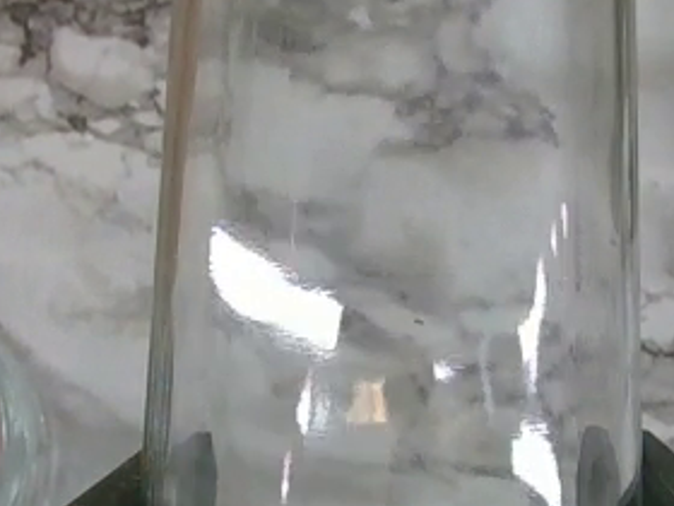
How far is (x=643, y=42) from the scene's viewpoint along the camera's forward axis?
0.982 feet

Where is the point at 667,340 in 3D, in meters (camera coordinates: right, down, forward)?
(0.090, 0.024, 0.275)

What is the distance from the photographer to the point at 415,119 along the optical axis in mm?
108

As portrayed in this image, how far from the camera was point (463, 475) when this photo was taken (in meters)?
0.10

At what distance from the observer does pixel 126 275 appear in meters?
0.33

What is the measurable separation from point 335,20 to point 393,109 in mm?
11

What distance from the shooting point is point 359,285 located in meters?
0.10

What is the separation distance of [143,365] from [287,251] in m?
0.22

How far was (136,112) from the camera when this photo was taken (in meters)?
0.34

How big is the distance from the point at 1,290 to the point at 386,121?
0.26 metres

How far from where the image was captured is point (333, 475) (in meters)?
0.10

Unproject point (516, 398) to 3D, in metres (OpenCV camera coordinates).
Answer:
(0.018, 0.015, 0.104)

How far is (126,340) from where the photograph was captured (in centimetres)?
32.0

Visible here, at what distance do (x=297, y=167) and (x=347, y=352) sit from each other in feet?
0.06

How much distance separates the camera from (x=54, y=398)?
0.32 metres

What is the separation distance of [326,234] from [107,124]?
9.81 inches

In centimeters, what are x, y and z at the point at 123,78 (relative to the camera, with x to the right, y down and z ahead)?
(-6.6, -5.5, 34.4)

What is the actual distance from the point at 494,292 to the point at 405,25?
0.03 meters
